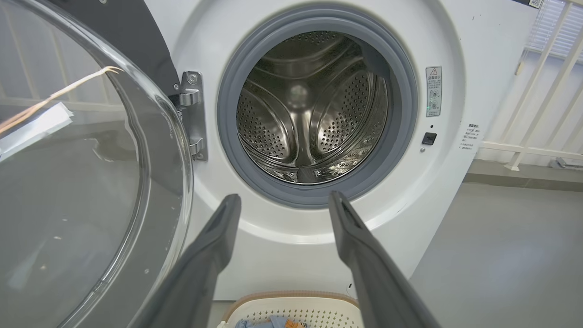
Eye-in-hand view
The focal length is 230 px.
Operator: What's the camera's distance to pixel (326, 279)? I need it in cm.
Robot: 52.2
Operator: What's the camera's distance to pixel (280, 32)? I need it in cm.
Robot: 29.4
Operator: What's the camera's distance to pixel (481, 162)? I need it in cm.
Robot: 133.1
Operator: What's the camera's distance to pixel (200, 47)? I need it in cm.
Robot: 29.3
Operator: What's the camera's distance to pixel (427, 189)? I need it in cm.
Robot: 42.2
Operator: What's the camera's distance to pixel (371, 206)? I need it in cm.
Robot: 45.3
